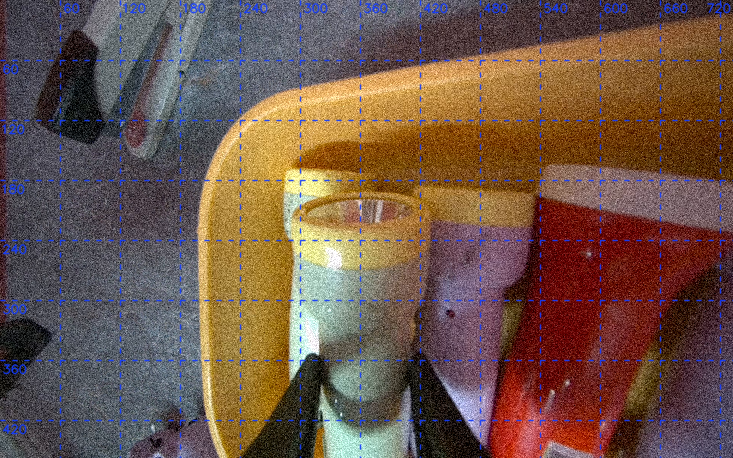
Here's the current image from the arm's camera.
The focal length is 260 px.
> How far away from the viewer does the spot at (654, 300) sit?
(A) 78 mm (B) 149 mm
A
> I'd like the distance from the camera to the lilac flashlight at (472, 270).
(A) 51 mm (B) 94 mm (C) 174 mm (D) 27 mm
B
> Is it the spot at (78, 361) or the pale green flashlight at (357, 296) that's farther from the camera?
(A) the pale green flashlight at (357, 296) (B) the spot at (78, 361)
B
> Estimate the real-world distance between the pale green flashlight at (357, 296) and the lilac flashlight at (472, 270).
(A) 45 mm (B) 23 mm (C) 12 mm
A
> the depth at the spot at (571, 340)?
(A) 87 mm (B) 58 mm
A
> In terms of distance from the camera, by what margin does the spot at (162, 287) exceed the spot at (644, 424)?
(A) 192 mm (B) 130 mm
B
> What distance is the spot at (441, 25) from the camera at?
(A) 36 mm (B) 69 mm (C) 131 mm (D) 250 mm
C
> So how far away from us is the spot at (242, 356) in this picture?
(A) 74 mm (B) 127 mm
B
